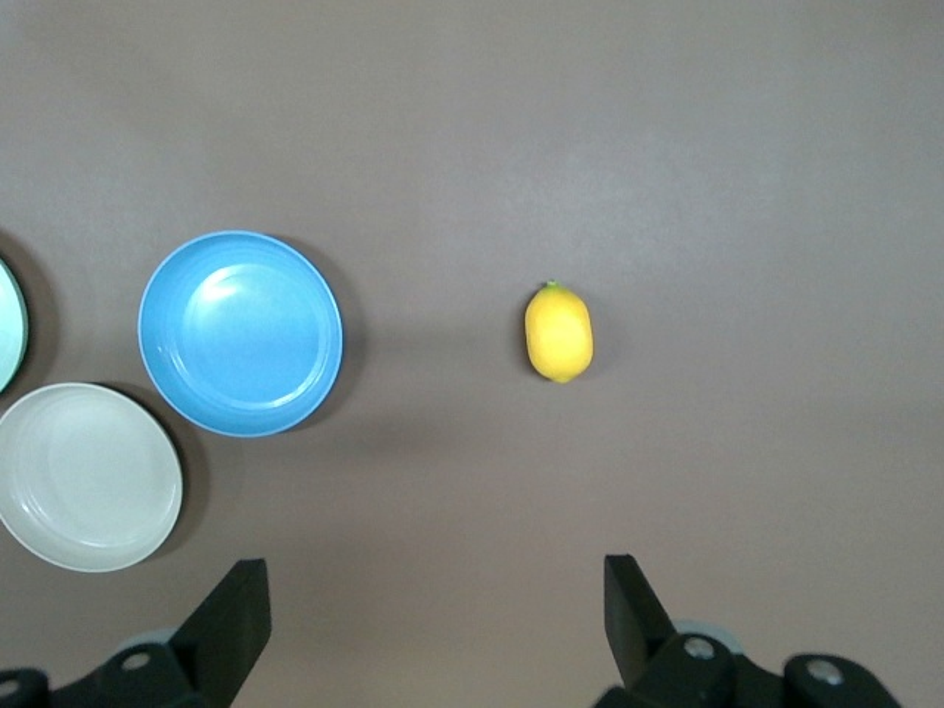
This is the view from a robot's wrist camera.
<question>How far to the side of the end effector does the lemon near [558, 332] lie?</question>
<answer>0.09 m to the right to line up with the lemon near [558, 332].</answer>
<question>Do the fingers need to come up or go down in the wrist cam's view to aim at the lemon near [558, 332]?</question>
<answer>Move the hand up.</answer>
<question>how much further does the gripper need to advance to be level with the lemon near [558, 332]</question>
<answer>Approximately 0.34 m.</answer>
